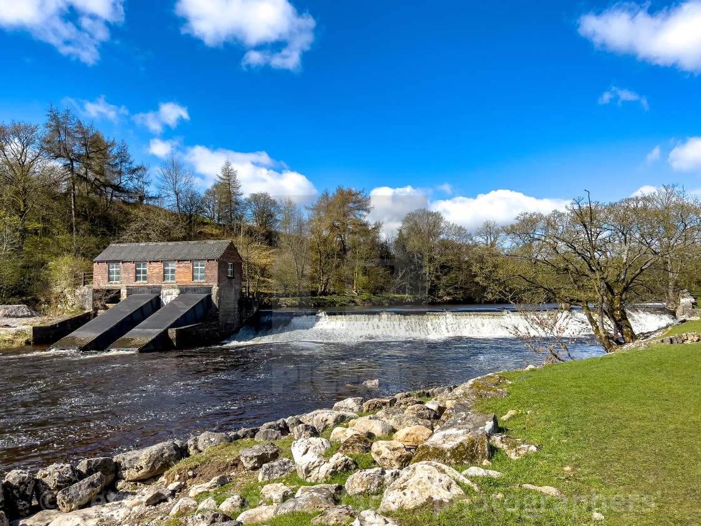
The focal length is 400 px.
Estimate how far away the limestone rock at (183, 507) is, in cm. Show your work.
Edges: (169, 514), (197, 502)
True size ≈ 39.7 cm
Size in the image = √((197 − 169)² + (514 − 502)²) = 30 px
Distance from the camera = focal length × true size ÷ size in the image = 400 × 39.7 ÷ 30 = 529.3 cm
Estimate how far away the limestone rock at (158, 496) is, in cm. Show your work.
Edges: (142, 500), (169, 490)
True size ≈ 42.4 cm
Size in the image = √((169 − 142)² + (500 − 490)²) = 29 px
Distance from the camera = focal length × true size ÷ size in the image = 400 × 42.4 ÷ 29 = 584.8 cm
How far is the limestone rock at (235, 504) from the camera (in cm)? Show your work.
Edges: (219, 510), (245, 499)
True size ≈ 35.0 cm
Size in the image = √((245 − 219)² + (510 − 499)²) = 28 px
Distance from the camera = focal length × true size ÷ size in the image = 400 × 35.0 ÷ 28 = 500.0 cm
